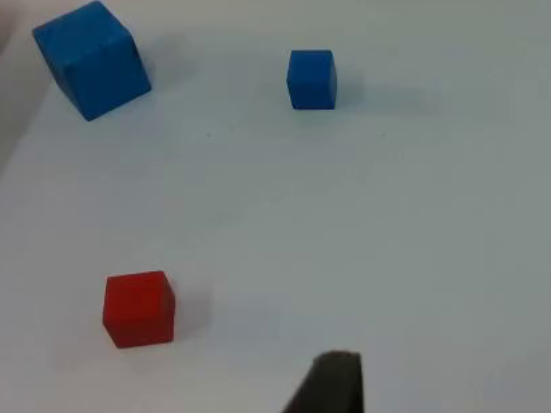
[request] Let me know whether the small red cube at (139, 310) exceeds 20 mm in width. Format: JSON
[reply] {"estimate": true}
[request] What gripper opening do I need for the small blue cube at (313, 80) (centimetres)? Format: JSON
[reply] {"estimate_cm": 3.3}
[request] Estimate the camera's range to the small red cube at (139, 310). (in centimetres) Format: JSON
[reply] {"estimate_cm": 42.5}
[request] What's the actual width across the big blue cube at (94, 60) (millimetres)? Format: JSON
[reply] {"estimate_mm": 56}
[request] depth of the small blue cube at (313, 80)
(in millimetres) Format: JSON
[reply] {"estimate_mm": 533}
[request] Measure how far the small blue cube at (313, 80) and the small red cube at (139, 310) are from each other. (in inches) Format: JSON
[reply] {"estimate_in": 7.5}
